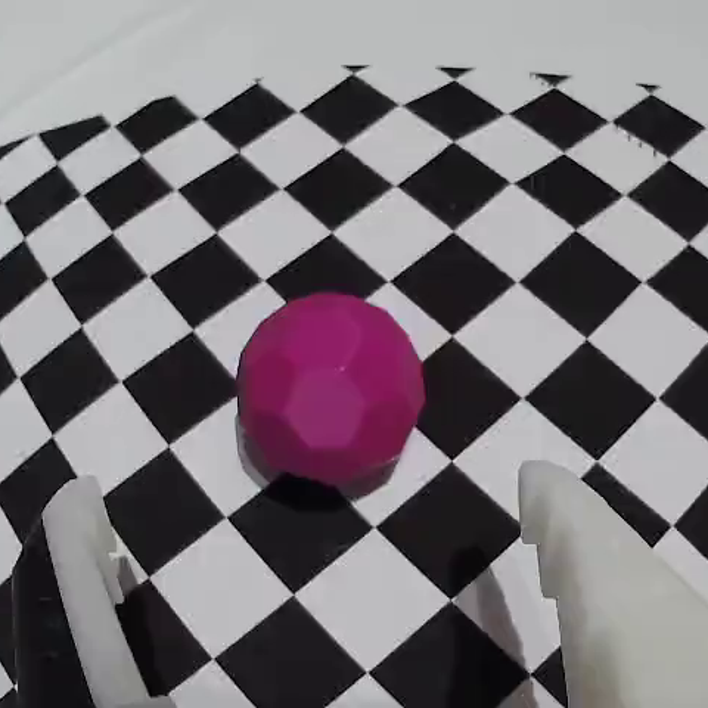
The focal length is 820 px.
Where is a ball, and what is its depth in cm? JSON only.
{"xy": [329, 375], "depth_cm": 12.9}
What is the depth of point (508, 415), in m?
0.161
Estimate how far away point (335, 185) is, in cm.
19.4
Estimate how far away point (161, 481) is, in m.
0.150
